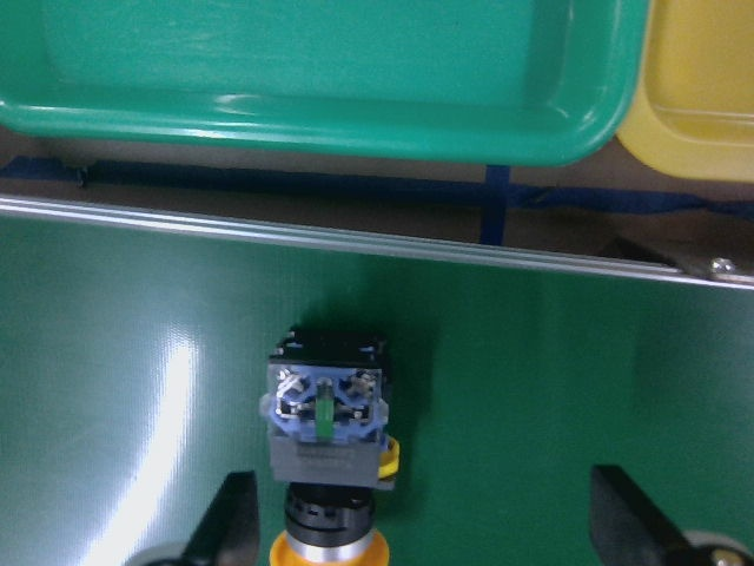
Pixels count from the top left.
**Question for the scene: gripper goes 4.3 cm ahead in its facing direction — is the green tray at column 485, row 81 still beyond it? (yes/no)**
yes

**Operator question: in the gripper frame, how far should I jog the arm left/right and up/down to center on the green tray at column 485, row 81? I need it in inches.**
Go 1.2 in right and 5.1 in up.

